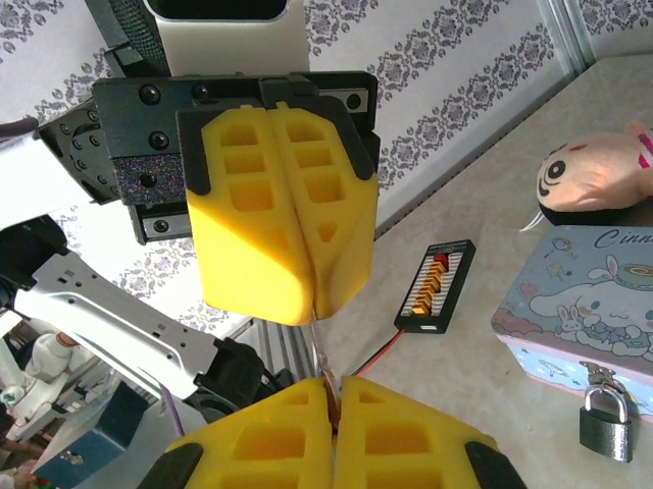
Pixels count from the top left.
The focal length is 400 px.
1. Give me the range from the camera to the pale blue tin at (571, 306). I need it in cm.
around 31.1cm
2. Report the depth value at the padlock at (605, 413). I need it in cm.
around 28.6cm
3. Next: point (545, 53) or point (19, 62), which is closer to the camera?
point (19, 62)
